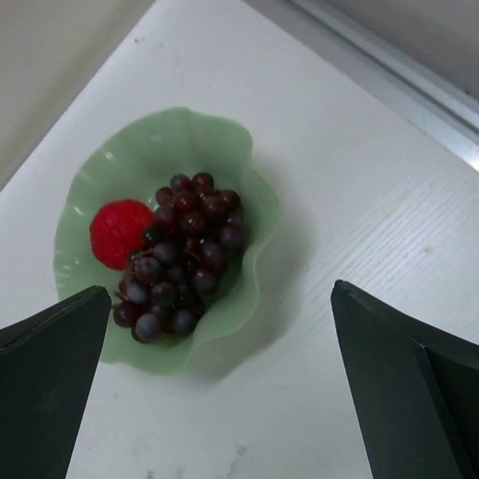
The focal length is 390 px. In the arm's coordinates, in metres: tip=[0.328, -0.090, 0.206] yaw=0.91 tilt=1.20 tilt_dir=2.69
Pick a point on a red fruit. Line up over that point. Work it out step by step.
Red fruit: pixel (118, 224)
Going straight down, the gripper lands at: (339, 323)
Gap right in the image ~ -0.164 m
Gap up in the image ~ 0.089 m
Image right, in the arm's axes = (cos(yaw), sin(yaw)) = (cos(0.91), sin(0.91)) = (0.614, 0.790)
Image up, in the arm's axes = (-sin(yaw), cos(yaw)) = (-0.790, 0.614)
Move = gap right * image right + gap up * image up = -0.164 * (0.614, 0.790) + 0.089 * (-0.790, 0.614) = (-0.171, -0.075) m
New position = tip + move = (0.328, -0.090) + (-0.171, -0.075) = (0.157, -0.165) m
Distance to move = sqrt((-0.171)**2 + (-0.075)**2) = 0.187 m
Lined up to begin with (within 0.02 m)? 0.187 >= 0.02, so no
